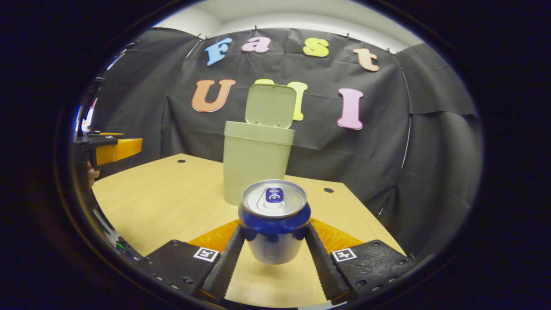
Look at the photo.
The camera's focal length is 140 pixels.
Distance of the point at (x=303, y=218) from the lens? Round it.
Its depth is about 0.10 m.
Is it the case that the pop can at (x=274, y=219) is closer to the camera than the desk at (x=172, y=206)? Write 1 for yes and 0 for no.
1
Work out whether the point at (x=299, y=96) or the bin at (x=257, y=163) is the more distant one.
The more distant is the point at (x=299, y=96).
